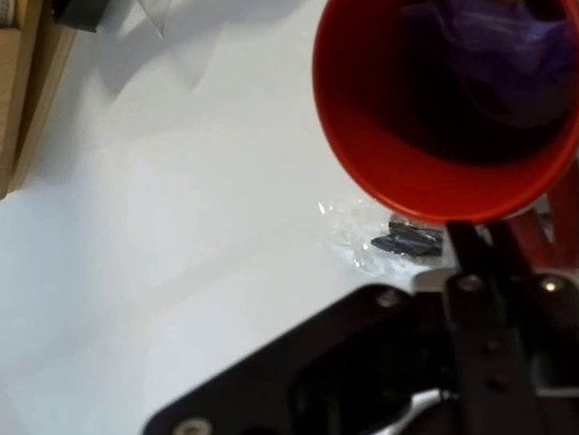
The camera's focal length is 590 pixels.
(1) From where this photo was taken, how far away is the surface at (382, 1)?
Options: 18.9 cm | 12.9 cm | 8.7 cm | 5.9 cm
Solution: 18.9 cm
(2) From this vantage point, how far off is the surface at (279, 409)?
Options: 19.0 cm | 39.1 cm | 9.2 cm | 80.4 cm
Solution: 9.2 cm
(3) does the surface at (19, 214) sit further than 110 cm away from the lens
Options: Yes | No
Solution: No
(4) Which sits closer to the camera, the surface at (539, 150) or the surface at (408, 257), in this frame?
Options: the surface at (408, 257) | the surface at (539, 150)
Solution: the surface at (539, 150)
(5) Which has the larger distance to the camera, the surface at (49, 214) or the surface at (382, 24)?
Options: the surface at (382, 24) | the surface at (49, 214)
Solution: the surface at (49, 214)
